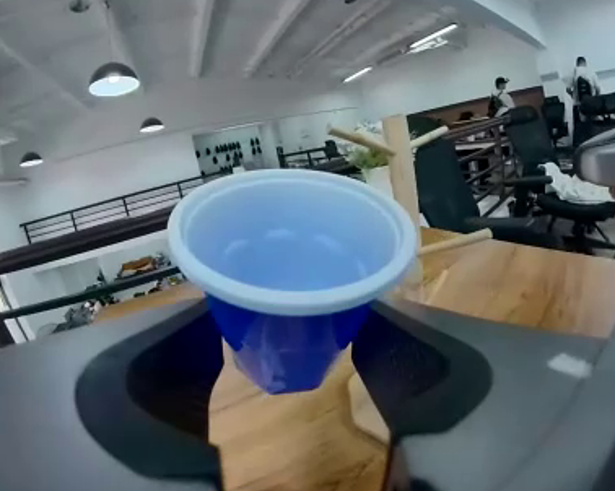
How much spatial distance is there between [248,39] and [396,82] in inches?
160.62

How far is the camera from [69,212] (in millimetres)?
4180

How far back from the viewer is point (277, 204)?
95 millimetres

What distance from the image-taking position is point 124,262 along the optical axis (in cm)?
499.5

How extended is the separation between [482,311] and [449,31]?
589.1 centimetres

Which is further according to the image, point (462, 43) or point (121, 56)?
point (462, 43)

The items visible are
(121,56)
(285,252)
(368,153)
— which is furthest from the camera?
(121,56)

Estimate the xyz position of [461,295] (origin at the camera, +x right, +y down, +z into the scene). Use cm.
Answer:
(29.4, 10.7, 45.1)

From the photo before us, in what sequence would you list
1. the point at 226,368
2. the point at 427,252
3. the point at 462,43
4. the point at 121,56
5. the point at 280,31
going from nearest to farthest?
the point at 427,252, the point at 226,368, the point at 121,56, the point at 280,31, the point at 462,43

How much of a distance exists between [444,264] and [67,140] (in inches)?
267.69

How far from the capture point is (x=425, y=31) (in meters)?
3.70

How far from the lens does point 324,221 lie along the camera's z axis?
0.324ft

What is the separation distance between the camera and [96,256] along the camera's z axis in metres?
4.59

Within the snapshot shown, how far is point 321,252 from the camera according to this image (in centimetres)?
10.2

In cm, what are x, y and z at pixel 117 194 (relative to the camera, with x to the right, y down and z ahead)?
(-445.5, -98.6, 471.8)

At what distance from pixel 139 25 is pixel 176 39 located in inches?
35.13

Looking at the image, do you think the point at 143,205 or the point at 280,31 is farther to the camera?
the point at 143,205

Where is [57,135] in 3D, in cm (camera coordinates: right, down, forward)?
(-557.8, -207.2, 346.3)

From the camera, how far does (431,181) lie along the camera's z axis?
3.510 feet

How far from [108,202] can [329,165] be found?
5.99 metres

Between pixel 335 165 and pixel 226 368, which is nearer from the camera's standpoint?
pixel 226 368

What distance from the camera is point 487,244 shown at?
57.3 centimetres

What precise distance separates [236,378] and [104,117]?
640.0 centimetres
